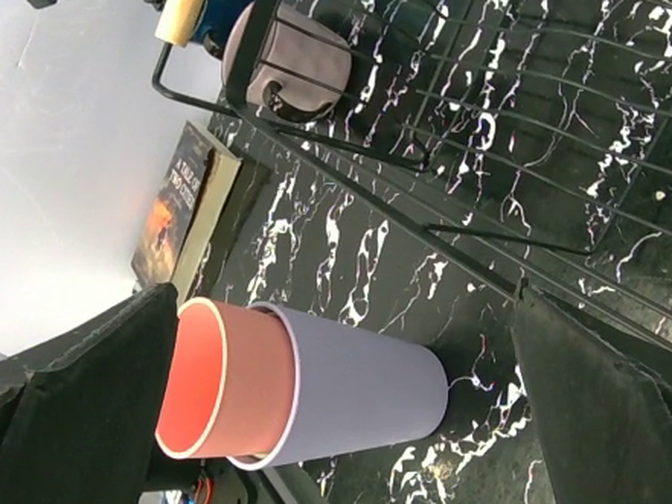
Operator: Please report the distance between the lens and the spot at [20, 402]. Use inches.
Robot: roughly 3.3 inches
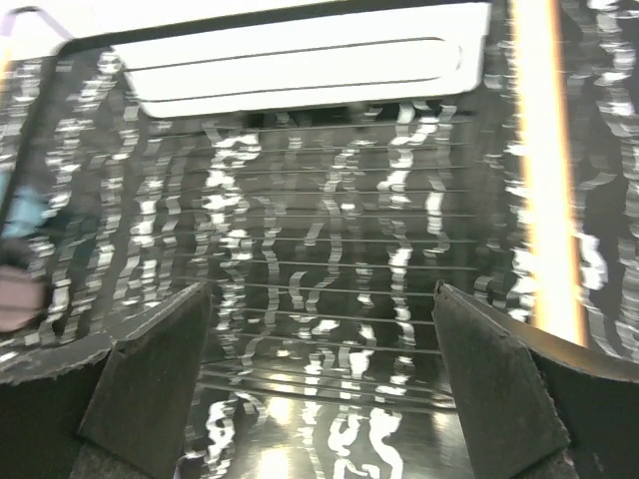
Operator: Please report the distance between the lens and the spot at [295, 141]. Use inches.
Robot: roughly 18.8 inches
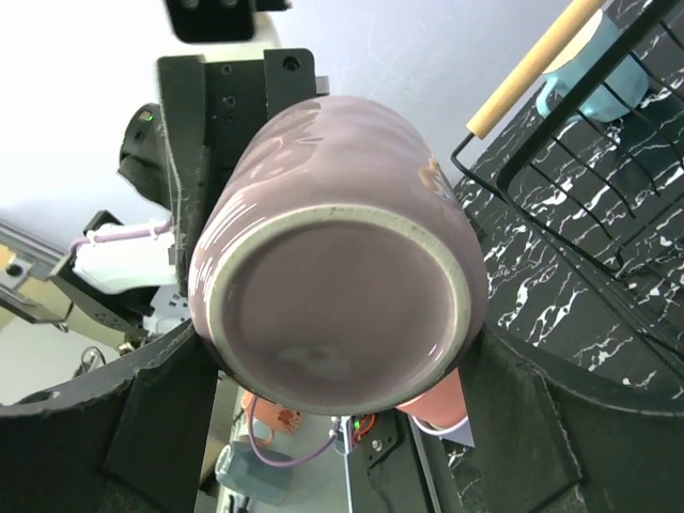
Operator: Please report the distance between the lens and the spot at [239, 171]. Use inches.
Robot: roughly 4.9 inches
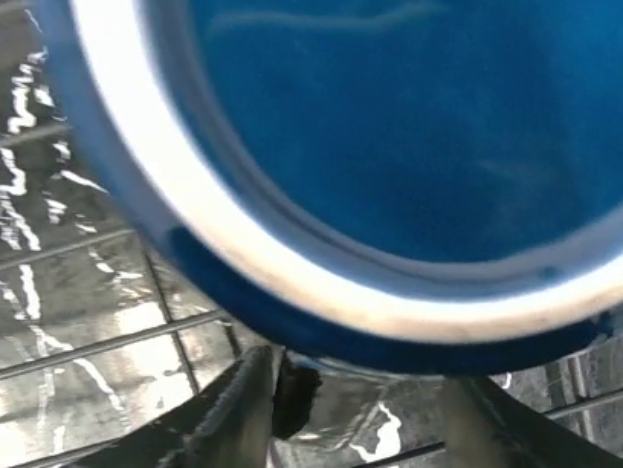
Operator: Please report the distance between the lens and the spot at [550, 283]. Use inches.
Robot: roughly 2.3 inches
